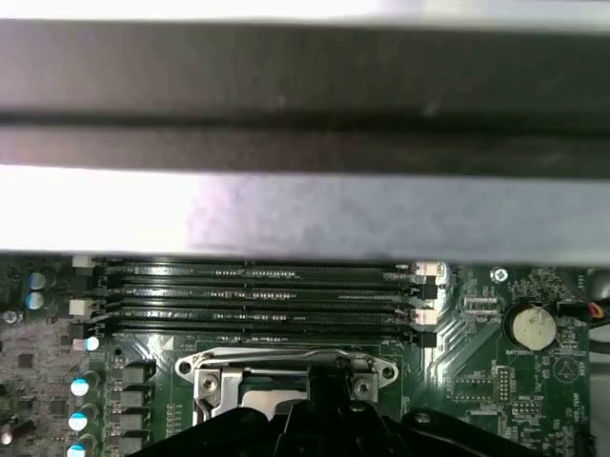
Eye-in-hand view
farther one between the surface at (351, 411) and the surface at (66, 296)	The surface at (66, 296)
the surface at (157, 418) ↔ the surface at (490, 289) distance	7 inches
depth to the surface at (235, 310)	7 inches
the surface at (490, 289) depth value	7 inches
